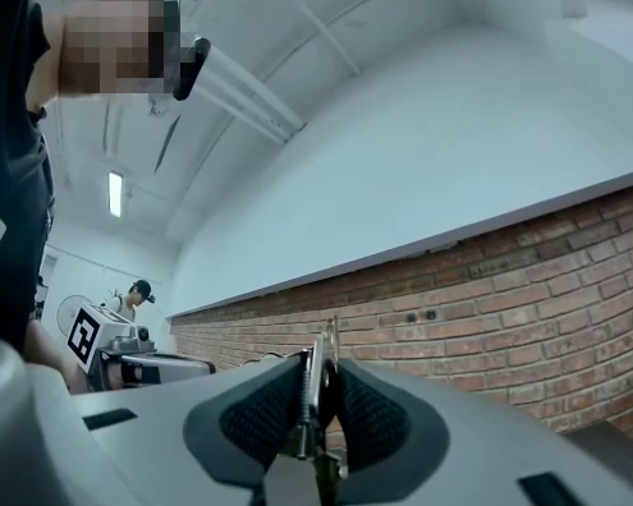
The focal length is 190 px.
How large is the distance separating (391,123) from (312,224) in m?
0.65

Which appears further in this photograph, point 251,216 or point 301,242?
point 251,216

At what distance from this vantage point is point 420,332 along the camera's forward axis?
577 mm

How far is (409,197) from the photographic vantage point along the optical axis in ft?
2.11

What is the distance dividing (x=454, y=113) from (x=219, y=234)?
2.13 m

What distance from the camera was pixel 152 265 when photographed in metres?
3.29

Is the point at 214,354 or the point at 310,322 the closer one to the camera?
the point at 310,322

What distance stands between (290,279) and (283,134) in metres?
1.33

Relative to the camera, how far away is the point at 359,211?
777 mm

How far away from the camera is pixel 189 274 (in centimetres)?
240.7

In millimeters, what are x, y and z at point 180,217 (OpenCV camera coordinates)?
(-2400, -648, 3008)

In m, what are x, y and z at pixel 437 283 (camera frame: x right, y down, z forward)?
(0.419, 0.100, 0.596)

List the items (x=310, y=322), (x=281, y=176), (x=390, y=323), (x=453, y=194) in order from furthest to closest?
1. (x=281, y=176)
2. (x=310, y=322)
3. (x=390, y=323)
4. (x=453, y=194)

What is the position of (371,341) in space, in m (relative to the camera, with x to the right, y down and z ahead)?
(0.211, 0.339, 0.678)

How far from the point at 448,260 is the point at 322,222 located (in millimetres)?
549

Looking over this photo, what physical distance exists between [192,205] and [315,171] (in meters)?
2.58

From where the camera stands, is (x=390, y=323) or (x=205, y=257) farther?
(x=205, y=257)

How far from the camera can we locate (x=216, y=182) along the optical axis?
2.37 metres

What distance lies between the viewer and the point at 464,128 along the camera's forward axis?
22.32 inches

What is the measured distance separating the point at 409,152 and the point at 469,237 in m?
0.41

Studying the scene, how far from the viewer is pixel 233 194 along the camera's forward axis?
2.09 metres

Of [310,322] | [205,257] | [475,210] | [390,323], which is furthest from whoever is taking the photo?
[205,257]

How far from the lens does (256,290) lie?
1098 millimetres
